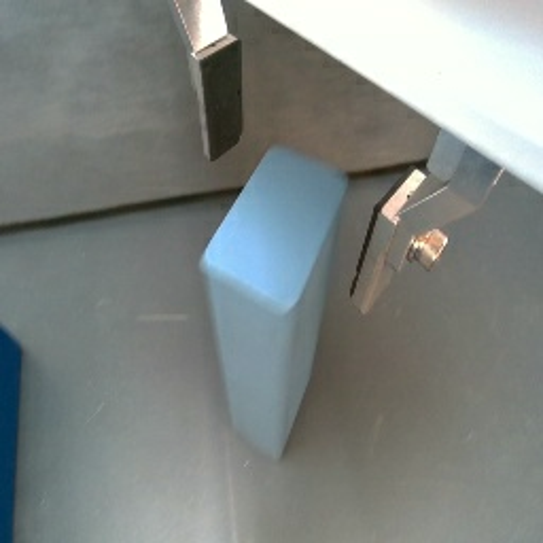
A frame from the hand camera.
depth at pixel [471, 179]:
9 cm
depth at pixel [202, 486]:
15 cm
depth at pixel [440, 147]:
9 cm
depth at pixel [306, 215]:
9 cm
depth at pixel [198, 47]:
12 cm
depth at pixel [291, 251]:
9 cm
